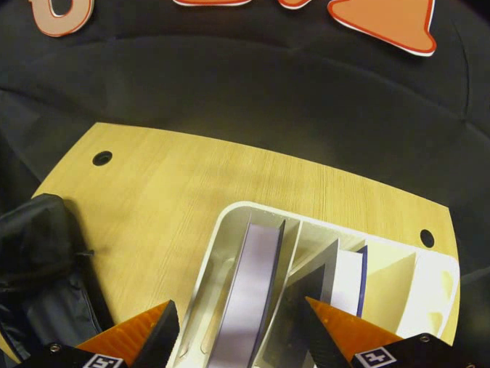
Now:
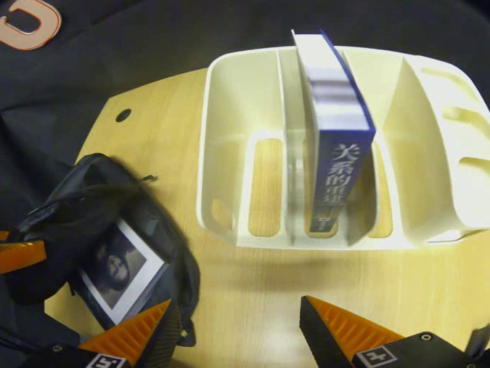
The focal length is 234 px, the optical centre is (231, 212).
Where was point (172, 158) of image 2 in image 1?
[139, 246]
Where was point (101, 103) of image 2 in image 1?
[85, 125]
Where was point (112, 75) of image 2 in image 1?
[108, 102]
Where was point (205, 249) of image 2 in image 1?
hidden
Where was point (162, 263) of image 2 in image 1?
hidden
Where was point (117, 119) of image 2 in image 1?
[94, 160]
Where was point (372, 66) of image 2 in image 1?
[386, 250]
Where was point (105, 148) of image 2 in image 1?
[72, 191]
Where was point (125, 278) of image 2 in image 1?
hidden
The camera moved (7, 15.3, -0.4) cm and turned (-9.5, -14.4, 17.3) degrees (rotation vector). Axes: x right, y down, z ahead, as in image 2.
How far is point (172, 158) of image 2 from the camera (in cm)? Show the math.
Match in image 1: (139, 246)
Lens distortion: too large to triangulate
Depth ≈ 44.0 cm
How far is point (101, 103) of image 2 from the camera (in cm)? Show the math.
Match in image 1: (85, 125)
Lens distortion: too large to triangulate
Depth ≈ 66.3 cm
